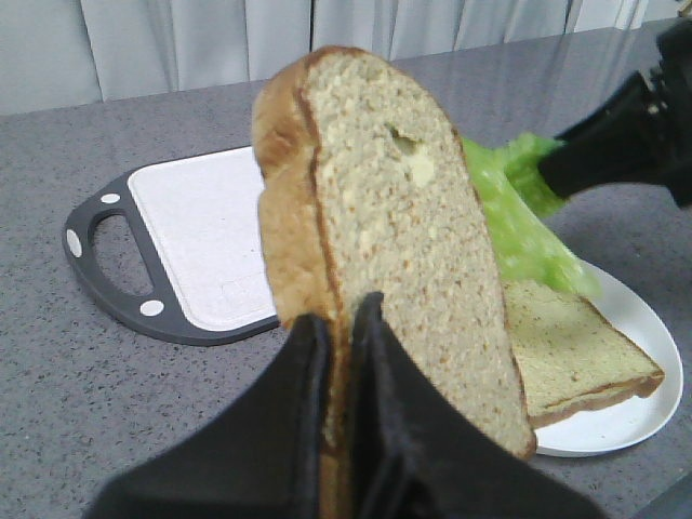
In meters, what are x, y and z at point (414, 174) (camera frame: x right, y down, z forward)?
(0.021, -0.019, 0.164)

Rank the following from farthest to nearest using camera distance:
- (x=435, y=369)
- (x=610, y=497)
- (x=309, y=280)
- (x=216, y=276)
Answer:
1. (x=216, y=276)
2. (x=610, y=497)
3. (x=435, y=369)
4. (x=309, y=280)

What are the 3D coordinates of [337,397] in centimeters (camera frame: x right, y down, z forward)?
(-0.2, 3.5, 11.5)

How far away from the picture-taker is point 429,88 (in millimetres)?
737

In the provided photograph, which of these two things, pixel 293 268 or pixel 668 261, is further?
pixel 668 261

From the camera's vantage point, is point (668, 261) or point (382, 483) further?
point (668, 261)

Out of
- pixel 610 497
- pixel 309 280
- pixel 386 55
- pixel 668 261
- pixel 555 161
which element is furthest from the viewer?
pixel 386 55

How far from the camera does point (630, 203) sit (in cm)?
52.5

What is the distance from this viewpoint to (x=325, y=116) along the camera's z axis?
0.136 meters

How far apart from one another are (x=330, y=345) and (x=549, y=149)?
0.263 meters

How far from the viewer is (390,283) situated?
14.1cm

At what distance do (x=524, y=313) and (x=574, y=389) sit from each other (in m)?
0.061

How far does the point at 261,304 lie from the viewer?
375 millimetres

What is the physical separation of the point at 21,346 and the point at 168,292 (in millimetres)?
94

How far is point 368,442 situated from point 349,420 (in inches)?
0.77

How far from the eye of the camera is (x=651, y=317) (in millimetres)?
366

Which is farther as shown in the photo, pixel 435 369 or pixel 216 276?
pixel 216 276

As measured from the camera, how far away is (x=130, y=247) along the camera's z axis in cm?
42.5

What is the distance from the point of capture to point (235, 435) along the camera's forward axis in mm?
72

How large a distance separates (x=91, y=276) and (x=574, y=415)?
1.074ft

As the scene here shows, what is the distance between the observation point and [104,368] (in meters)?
0.332

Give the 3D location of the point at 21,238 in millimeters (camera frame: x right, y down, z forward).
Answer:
(-259, 2, 425)

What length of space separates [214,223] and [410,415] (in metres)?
0.390
